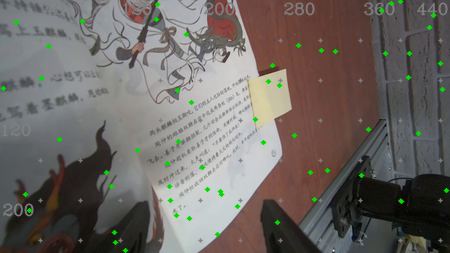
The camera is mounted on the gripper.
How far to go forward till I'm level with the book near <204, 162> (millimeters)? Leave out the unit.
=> 56
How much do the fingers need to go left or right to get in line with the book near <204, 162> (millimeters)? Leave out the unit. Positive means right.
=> -4
